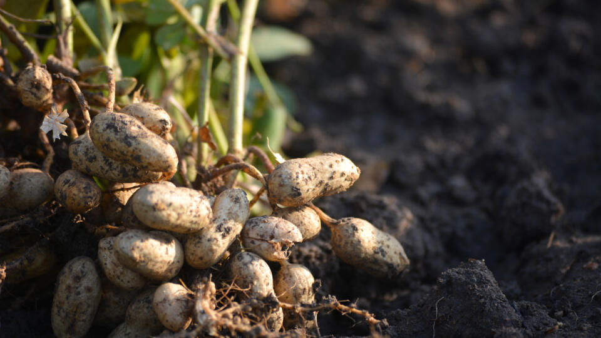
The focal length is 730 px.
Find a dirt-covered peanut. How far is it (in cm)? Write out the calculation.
Pixel: (105, 164)
Edges: (69, 149), (156, 180)
Apparent size = √((156 − 69)² + (180 − 149)²) = 92 px
Real size ≈ 3.3 cm
Distance = focal length × real size / apparent size = 730 × 3.3 / 92 = 26.2 cm
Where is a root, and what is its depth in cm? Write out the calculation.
Pixel: (332, 305)
Edges: (280, 303), (382, 322)
Apparent size = √((382 − 280)² + (322 − 303)²) = 104 px
Real size ≈ 3.7 cm
Distance = focal length × real size / apparent size = 730 × 3.7 / 104 = 26.0 cm
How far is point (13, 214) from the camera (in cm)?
27.4
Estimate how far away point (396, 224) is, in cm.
32.3
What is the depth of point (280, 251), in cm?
26.4
